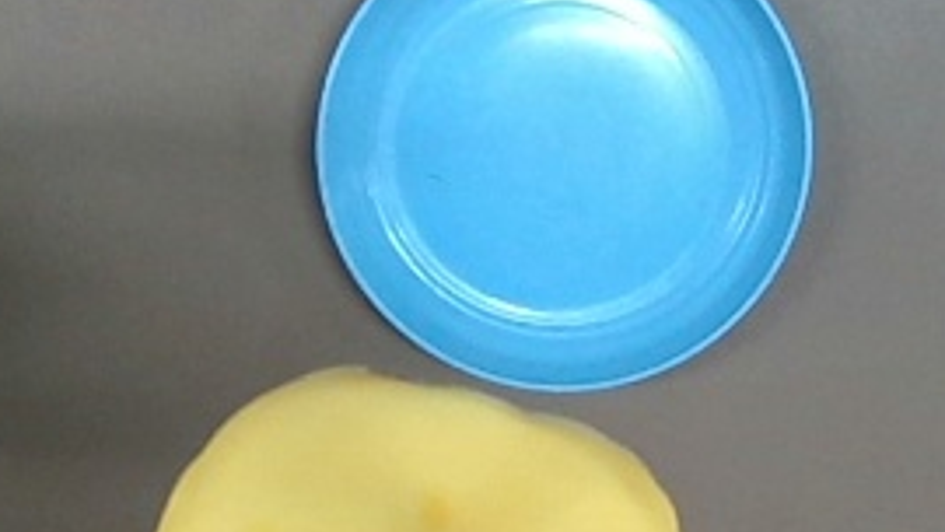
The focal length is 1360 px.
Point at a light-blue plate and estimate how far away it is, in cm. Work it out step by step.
Pixel: (565, 103)
Opposite edges: (316, 145), (810, 145)
Span in pixels = 810 - 316 = 494 px
Real span ≈ 19.9 cm
Distance = focal length · real span / span in pixels = 1360 · 19.9 / 494 = 54.8 cm
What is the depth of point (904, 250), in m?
0.568
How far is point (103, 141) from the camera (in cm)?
56.3
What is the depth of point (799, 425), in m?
0.581
